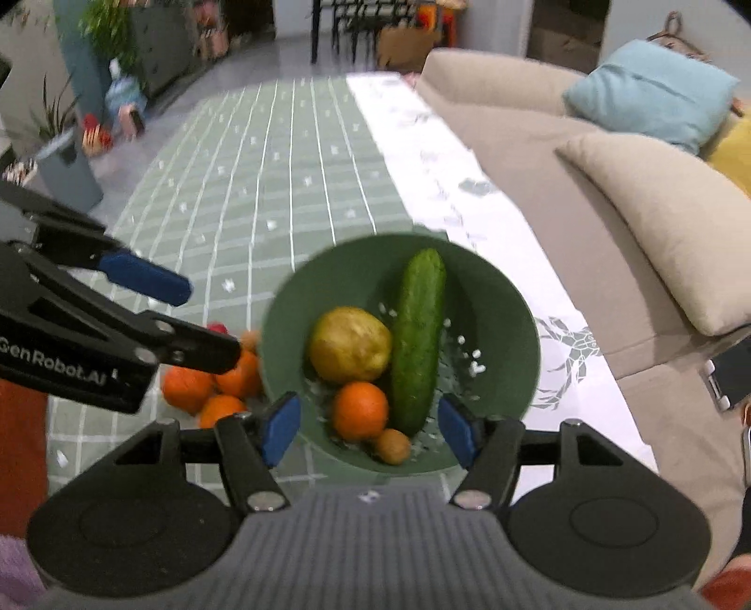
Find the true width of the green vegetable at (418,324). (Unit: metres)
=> I'd put it at 0.035 m.
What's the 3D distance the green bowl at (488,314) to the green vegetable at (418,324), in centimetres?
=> Estimated: 6.7 cm.
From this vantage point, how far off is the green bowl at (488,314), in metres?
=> Roughly 0.281 m from the viewpoint.
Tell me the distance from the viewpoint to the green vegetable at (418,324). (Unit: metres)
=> That's 0.260 m.
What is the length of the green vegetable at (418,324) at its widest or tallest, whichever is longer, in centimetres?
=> Maybe 14.7 cm.
